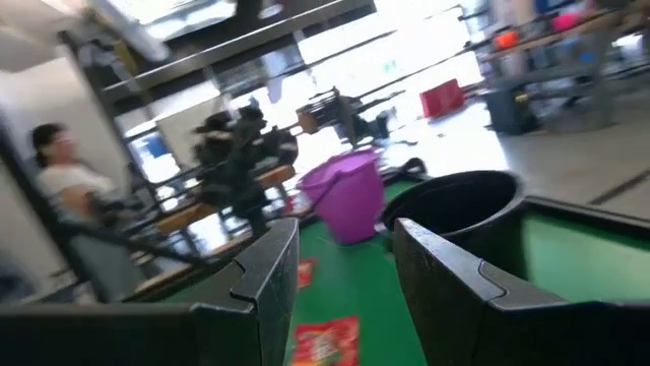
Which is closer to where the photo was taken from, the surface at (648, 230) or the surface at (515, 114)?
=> surface at (648, 230)
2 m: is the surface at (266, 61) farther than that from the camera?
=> yes
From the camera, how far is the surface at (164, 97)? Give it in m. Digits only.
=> 3.67
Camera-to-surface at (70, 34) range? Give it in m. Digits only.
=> 3.12
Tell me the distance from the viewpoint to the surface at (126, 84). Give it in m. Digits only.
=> 3.52
